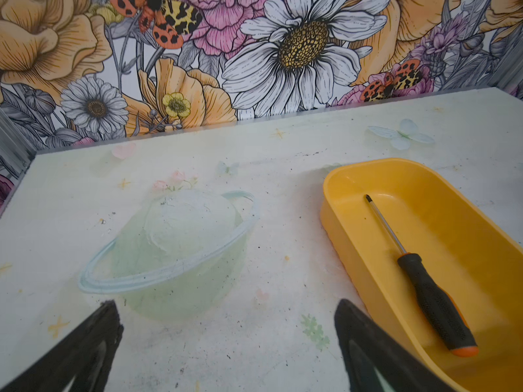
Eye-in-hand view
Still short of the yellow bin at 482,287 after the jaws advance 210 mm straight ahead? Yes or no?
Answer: no
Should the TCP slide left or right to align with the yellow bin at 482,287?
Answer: Confirmed: right.
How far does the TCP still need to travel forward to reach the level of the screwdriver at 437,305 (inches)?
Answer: Looks like 4 in.
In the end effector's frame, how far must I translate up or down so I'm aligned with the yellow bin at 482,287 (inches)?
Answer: It's 5 in down.
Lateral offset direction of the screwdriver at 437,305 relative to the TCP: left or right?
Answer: I'm going with right.
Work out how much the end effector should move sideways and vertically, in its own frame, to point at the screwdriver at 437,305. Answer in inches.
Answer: It's 9 in right and 5 in down.
